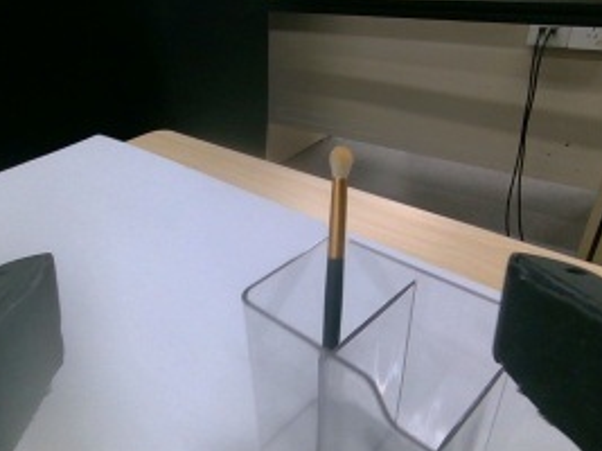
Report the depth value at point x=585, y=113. 131.3 cm
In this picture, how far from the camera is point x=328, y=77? 168.8 cm
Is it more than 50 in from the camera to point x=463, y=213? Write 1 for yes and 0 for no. 1
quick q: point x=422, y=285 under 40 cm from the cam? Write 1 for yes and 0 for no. 1
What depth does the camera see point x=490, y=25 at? 134.1 cm
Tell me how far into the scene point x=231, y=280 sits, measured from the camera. 36.5 cm
